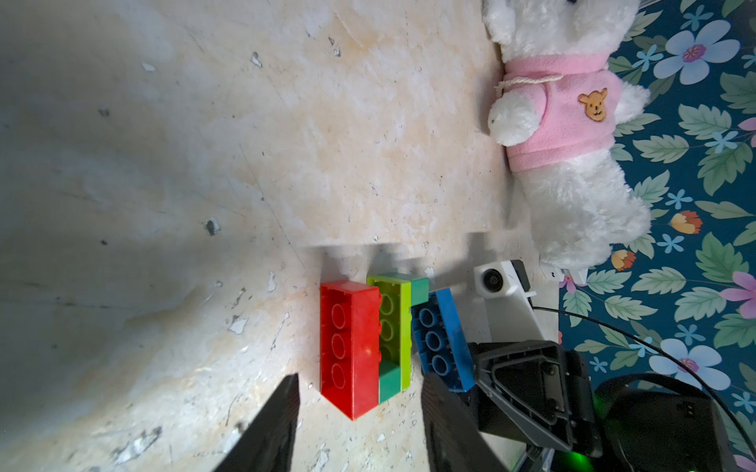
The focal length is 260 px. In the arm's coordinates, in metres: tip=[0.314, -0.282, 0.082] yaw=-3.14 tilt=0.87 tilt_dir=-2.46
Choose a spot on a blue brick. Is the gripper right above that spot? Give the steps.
Blue brick: pixel (437, 328)
Spot straight below the gripper: (281, 339)
Offset right in the image ≈ 0.104 m
Offset up in the image ≈ -0.008 m (measured parallel to the ground, though from here the point appears above the landing spot)
Image right, in the arm's axes = (cos(yaw), sin(yaw)) = (cos(-3.14), sin(-3.14)) = (-1.000, -0.002)
Image up, in the arm's axes = (-sin(yaw), cos(yaw)) = (0.002, -1.000)
Move = offset right × image right + offset up × image up = 0.104 × (-1.000, -0.002) + (-0.008) × (0.002, -1.000) = (-0.104, 0.008) m
Goal = tip + move = (0.314, -0.282) + (-0.104, 0.008) = (0.210, -0.274) m
Distance to move = √((-0.104)² + 0.008²) = 0.104 m
Lined up (within 0.02 m)? 0.104 ≥ 0.02, so no
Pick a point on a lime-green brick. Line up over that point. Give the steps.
Lime-green brick: pixel (395, 341)
Spot straight below the gripper: (281, 339)
Offset right in the image ≈ 0.062 m
Offset up in the image ≈ -0.008 m
Image right, in the arm's axes = (cos(yaw), sin(yaw)) = (cos(-3.14), sin(-3.14)) = (-1.000, -0.002)
Image up, in the arm's axes = (-sin(yaw), cos(yaw)) = (0.002, -1.000)
Move = offset right × image right + offset up × image up = 0.062 × (-1.000, -0.002) + (-0.008) × (0.002, -1.000) = (-0.062, 0.008) m
Goal = tip + move = (0.314, -0.282) + (-0.062, 0.008) = (0.252, -0.274) m
Distance to move = √((-0.062)² + 0.008²) = 0.063 m
Already lined up (within 0.02 m)? 0.063 ≥ 0.02, so no
